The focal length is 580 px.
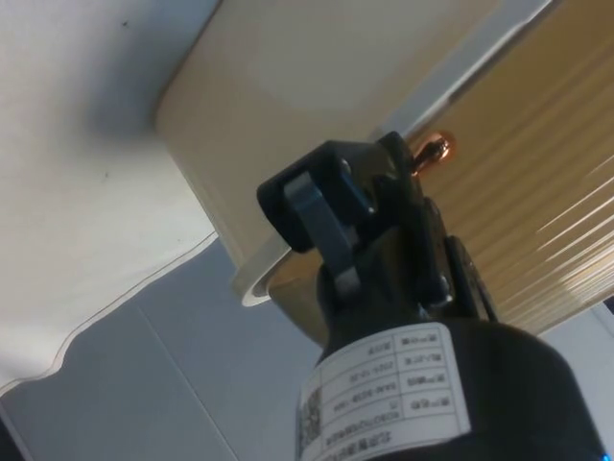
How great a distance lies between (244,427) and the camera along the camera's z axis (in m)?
1.49

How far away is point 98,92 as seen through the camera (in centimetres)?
31.9

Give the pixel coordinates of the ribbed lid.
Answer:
(536, 173)

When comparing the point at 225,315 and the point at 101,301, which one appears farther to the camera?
the point at 225,315

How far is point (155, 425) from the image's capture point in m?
1.51

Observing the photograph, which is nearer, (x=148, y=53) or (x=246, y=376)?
(x=148, y=53)

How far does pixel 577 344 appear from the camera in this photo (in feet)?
4.49

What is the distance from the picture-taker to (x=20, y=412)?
5.071 feet

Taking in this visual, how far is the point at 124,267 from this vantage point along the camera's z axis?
0.54 meters

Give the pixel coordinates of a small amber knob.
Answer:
(433,150)

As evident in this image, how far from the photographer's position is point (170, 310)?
1526 millimetres

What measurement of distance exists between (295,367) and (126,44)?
1.25 m

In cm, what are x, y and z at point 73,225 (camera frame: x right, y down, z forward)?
(-16.8, -1.1, 42.0)

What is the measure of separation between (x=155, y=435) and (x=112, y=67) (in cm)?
136.7

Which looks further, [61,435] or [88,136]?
[61,435]

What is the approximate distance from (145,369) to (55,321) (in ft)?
3.35

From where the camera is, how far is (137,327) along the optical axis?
1.53m

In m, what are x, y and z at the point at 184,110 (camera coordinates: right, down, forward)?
(-0.074, -0.077, 0.348)

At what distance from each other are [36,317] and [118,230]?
0.397 feet
